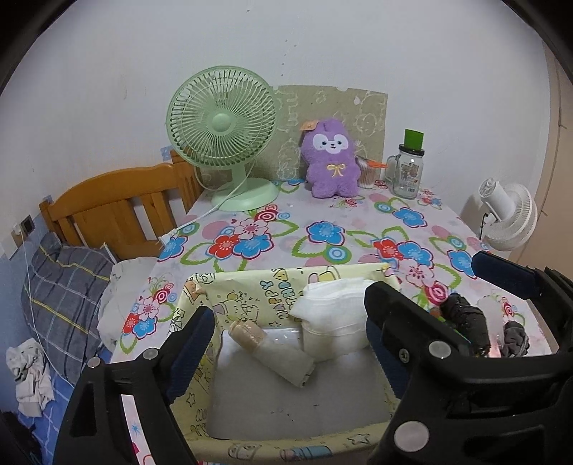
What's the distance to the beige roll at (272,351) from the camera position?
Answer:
It's about 20.3 cm away.
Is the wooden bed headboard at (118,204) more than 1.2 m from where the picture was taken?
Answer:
no
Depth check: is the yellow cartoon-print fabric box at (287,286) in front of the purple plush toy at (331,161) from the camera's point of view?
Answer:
yes
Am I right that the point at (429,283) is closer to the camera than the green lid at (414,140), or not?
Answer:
yes
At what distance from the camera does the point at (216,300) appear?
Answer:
Estimated at 21.3 cm.
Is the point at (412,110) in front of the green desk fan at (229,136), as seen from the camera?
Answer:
no
